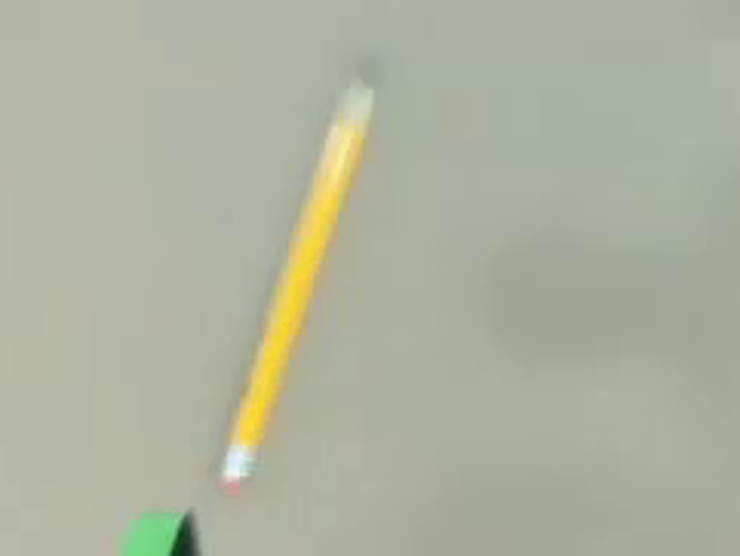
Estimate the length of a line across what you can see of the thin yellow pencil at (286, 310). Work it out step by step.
Real size ≈ 14.9 cm
Opposite edges: (228, 484), (365, 80)
Size in the image = √((365 - 228)² + (484 - 80)²) = 427 px
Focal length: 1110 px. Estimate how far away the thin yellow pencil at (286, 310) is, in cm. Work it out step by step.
Distance = focal length · real size / size in the image = 1110 · 14.9 / 427 = 38.7 cm
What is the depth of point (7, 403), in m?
0.377
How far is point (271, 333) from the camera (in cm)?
37.0
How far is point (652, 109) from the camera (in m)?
0.365
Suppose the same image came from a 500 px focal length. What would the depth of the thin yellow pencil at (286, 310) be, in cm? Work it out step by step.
Distance = focal length · real size / size in the image = 500 · 14.9 / 427 = 17.4 cm
